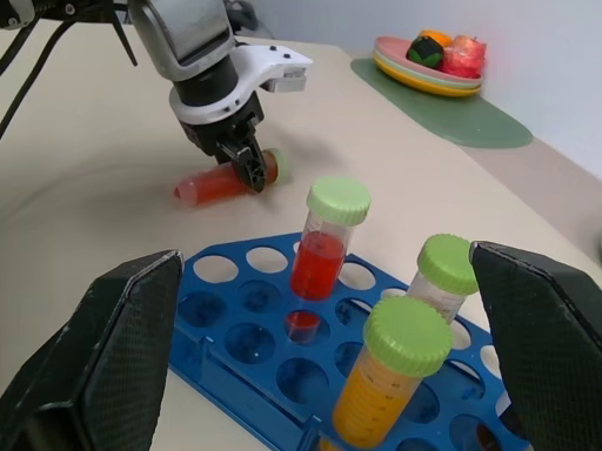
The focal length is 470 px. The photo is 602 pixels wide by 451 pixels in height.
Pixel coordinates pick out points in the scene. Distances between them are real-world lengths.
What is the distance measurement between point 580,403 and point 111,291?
0.072 m

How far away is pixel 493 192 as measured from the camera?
0.552 metres

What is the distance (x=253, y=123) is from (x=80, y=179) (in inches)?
6.27

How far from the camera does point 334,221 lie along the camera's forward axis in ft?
0.815

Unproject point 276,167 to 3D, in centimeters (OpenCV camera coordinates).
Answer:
(-2.2, -5.3, 42.5)

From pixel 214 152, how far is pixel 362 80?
1.489ft

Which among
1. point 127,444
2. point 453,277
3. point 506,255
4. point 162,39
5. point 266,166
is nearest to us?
point 127,444

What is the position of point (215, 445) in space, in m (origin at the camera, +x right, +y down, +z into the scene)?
(-0.046, 0.119, 0.246)

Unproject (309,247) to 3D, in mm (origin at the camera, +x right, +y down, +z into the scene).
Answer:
(5, 12, 271)

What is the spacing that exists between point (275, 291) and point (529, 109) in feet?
2.090

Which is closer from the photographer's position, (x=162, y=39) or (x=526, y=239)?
(x=162, y=39)

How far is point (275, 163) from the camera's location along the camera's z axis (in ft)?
1.388

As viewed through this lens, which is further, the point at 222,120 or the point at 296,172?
the point at 296,172

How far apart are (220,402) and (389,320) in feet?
0.412

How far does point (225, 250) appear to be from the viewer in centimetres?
30.9

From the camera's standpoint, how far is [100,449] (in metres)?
0.060

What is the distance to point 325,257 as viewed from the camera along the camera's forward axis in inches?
10.61

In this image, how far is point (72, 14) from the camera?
0.873 feet

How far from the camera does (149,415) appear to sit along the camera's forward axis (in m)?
0.077

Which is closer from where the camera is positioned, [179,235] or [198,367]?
[198,367]

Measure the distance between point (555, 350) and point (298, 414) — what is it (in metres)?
0.176

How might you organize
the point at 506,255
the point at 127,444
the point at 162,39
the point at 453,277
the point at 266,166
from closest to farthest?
the point at 127,444 < the point at 506,255 < the point at 453,277 < the point at 162,39 < the point at 266,166

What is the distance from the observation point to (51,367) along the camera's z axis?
60 mm
